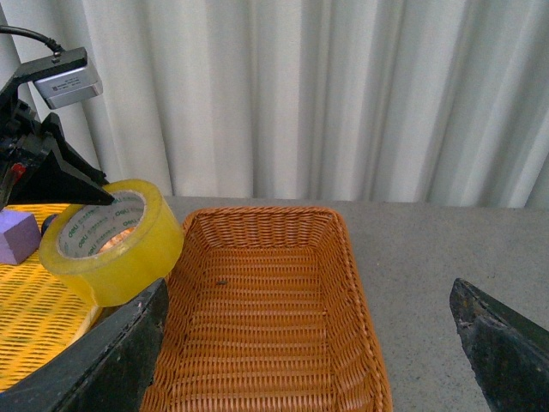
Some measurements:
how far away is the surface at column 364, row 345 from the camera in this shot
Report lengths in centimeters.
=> The camera is 33.8 cm from the surface at column 364, row 345.
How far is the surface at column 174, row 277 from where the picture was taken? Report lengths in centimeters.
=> Maybe 43.2 cm.
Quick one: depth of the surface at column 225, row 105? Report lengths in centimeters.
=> Close to 62.8 cm.
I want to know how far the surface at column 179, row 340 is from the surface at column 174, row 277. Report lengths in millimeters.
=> That's roughly 78 mm.
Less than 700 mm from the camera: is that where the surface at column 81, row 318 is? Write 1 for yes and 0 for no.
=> 1
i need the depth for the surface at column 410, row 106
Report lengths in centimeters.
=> Looks like 63.7 cm.
